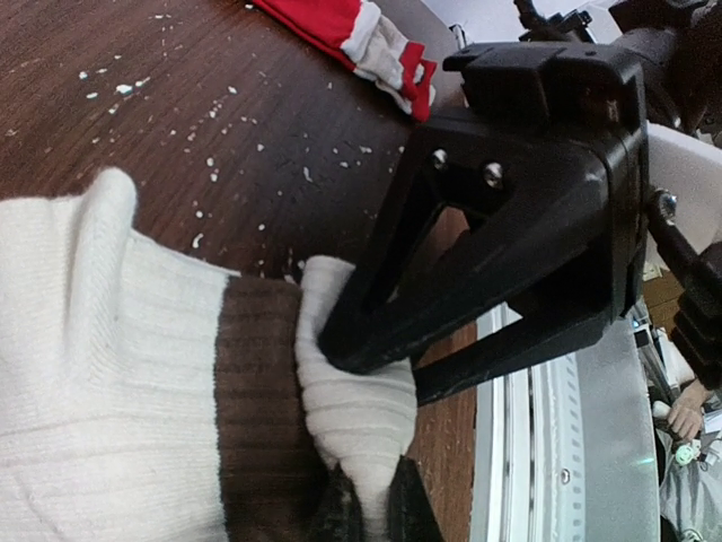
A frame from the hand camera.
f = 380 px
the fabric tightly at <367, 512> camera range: 7 cm
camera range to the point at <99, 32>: 9 cm
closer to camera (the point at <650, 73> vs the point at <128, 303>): The point at <128, 303>
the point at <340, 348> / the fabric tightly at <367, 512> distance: 4 cm
